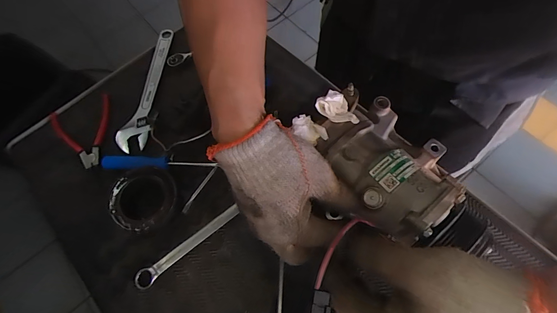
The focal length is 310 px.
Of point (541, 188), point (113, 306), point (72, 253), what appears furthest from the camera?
point (541, 188)

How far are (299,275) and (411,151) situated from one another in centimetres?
20.1

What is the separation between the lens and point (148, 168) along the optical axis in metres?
0.434

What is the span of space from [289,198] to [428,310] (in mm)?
123

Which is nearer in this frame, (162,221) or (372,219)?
(372,219)

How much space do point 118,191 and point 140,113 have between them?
14.6 cm

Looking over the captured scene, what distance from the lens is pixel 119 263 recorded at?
0.404 m

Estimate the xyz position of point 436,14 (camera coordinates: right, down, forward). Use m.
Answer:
(0.118, -0.105, 0.230)

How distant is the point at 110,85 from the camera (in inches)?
20.58

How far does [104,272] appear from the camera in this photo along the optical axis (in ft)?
1.314

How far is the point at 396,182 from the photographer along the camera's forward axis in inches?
11.76

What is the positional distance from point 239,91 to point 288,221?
4.69 inches

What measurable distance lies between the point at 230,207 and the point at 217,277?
0.303ft

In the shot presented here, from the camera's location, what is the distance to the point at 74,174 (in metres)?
0.453

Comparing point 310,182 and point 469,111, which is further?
point 469,111

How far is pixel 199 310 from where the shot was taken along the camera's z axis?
0.385 m

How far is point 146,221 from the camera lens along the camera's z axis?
15.84 inches

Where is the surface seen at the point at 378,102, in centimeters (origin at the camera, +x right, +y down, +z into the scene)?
(11.7, -6.3, 36.3)

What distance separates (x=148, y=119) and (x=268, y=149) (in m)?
0.299

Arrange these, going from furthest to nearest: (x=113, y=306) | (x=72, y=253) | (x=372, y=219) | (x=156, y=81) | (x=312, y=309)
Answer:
(x=156, y=81), (x=72, y=253), (x=113, y=306), (x=372, y=219), (x=312, y=309)

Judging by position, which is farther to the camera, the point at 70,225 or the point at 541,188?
the point at 541,188

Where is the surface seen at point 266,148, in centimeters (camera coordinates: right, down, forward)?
(-1.0, -0.7, 25.8)

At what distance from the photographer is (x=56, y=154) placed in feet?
1.549
